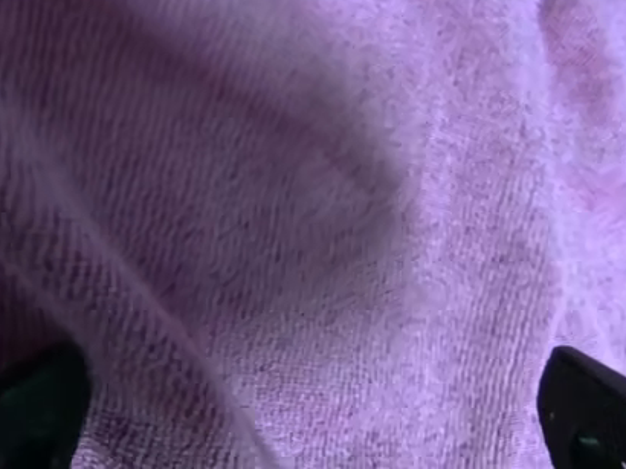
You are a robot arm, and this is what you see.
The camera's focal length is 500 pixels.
Question: Are my fingertips within 2 centimetres of the lavender cloth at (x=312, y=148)?
Answer: Nope.

